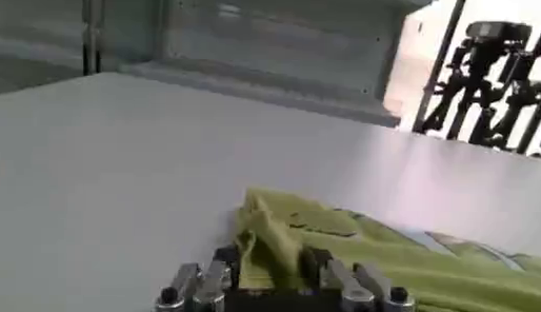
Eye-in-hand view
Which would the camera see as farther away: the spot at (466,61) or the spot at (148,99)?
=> the spot at (466,61)
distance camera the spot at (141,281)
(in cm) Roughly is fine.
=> 17 centimeters
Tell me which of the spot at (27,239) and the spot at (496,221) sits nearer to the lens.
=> the spot at (27,239)
